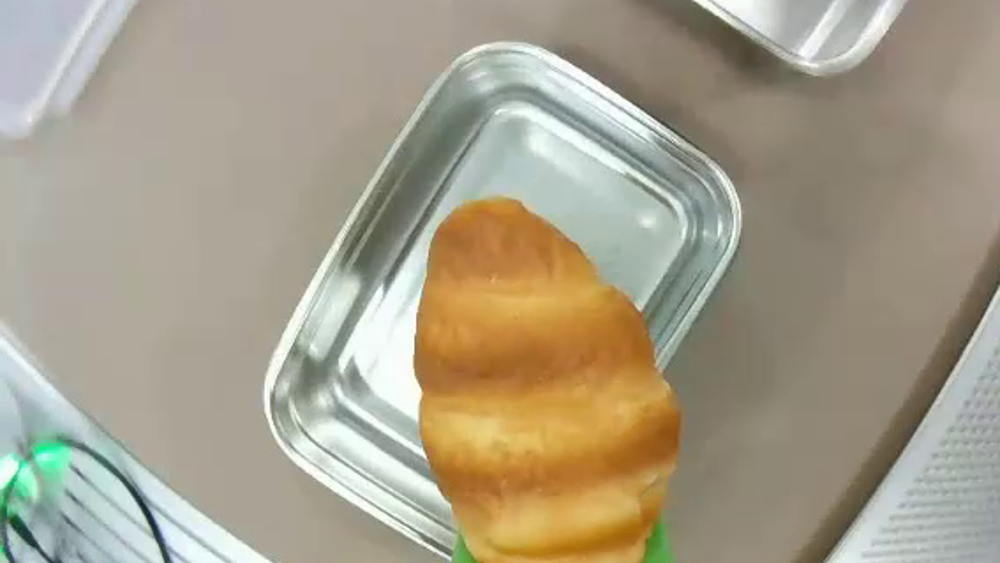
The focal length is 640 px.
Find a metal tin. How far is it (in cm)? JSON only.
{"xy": [337, 382], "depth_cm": 27.6}
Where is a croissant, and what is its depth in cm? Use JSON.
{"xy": [549, 435], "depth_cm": 10.2}
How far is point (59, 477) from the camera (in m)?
0.446
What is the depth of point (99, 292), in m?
0.286
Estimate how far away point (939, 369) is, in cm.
28.8
